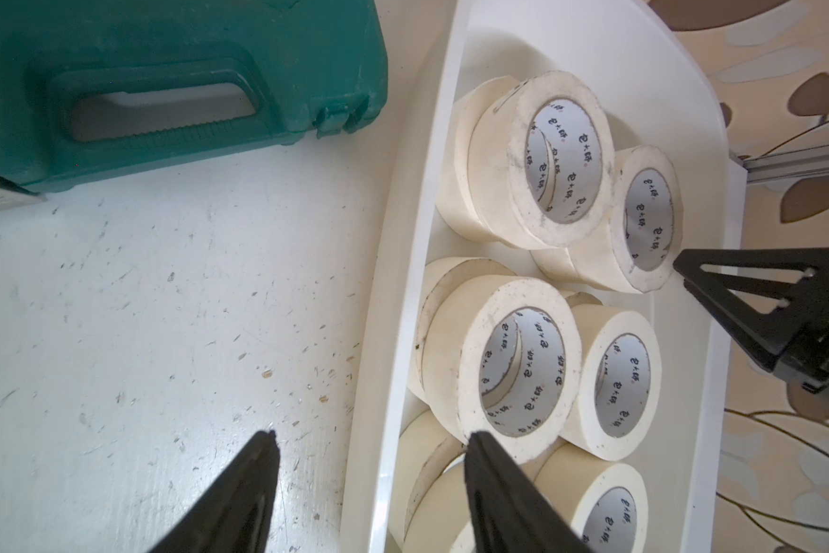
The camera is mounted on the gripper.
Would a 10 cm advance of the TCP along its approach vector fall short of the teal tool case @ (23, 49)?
No.

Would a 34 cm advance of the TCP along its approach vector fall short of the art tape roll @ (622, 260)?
No.

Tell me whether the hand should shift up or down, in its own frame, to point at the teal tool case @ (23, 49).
Up.

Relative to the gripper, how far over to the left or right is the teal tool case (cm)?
13.4 cm to the left.

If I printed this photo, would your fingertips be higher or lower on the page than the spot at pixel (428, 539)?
Higher.

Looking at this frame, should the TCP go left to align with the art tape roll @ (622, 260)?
No.

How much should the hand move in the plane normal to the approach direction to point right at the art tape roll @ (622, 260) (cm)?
20.2 cm to the right, 2.3 cm down.

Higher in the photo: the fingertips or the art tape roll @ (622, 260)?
The art tape roll @ (622, 260).

